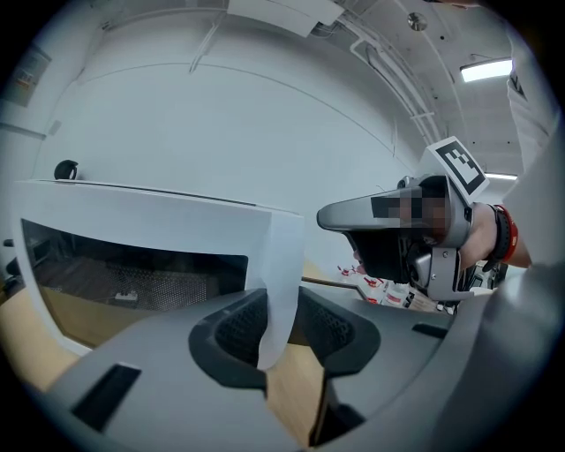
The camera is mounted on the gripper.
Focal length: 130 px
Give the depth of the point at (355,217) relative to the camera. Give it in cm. 11.0
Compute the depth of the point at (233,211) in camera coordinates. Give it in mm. 91
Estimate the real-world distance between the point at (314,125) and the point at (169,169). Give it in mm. 1362
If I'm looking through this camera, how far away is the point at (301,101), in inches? 41.7
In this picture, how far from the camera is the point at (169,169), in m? 0.799
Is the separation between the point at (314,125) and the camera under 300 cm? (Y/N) Y
